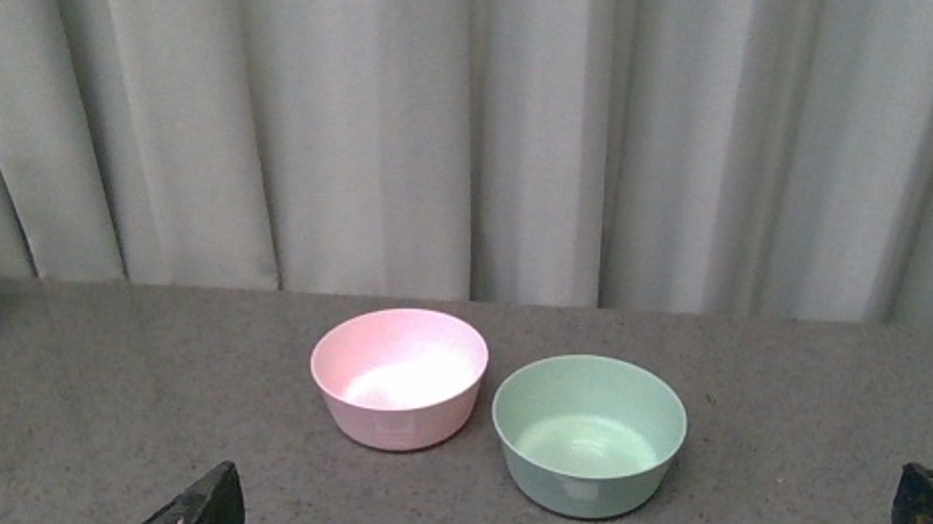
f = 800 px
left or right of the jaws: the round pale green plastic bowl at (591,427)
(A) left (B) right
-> (B)
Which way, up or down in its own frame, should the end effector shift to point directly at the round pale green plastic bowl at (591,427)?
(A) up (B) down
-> (B)
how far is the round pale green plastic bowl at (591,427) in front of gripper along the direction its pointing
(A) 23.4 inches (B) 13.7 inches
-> (B)
